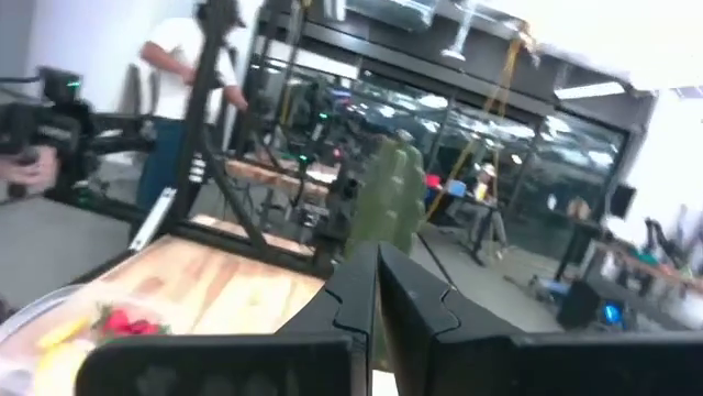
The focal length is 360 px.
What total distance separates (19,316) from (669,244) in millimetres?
4172

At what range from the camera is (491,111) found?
14.602ft

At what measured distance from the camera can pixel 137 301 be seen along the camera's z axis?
19.56 inches

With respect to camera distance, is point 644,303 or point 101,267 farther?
point 644,303

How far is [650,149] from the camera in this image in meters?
4.036

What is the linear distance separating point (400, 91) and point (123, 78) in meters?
2.981

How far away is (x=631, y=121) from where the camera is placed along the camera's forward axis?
4266 millimetres

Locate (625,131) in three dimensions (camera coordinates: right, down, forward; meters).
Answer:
(3.332, -0.811, 4.308)

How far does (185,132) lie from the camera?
0.756 m

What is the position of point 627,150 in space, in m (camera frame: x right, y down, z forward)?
(3.310, -0.577, 4.246)

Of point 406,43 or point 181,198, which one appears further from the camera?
point 406,43

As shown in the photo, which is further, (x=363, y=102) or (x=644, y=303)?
(x=363, y=102)

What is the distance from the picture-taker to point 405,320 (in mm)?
79

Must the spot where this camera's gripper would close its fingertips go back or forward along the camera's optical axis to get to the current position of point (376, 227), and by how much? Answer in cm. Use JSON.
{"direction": "forward", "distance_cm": 24.1}

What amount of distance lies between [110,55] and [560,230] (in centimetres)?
531.9

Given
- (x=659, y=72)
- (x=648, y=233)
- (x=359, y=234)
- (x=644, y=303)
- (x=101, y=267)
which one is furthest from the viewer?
(x=659, y=72)

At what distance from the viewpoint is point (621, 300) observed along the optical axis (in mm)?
2977

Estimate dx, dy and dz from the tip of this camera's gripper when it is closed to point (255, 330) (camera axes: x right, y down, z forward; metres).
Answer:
(-0.162, 0.192, 0.466)

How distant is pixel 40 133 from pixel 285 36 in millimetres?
3690

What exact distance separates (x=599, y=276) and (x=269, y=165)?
336.7 centimetres

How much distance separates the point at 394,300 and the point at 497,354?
0.046 metres

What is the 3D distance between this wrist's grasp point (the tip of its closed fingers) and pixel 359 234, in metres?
0.255

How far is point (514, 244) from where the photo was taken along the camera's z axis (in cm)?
475.0

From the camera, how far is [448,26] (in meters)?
4.263

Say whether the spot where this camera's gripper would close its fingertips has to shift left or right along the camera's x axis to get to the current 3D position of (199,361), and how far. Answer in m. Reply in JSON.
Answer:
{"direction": "left", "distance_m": 0.026}

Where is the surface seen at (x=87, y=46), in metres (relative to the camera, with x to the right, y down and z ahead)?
(-2.216, -1.280, 3.006)

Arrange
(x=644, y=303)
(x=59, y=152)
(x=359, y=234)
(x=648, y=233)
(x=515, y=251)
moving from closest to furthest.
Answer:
1. (x=359, y=234)
2. (x=59, y=152)
3. (x=644, y=303)
4. (x=648, y=233)
5. (x=515, y=251)
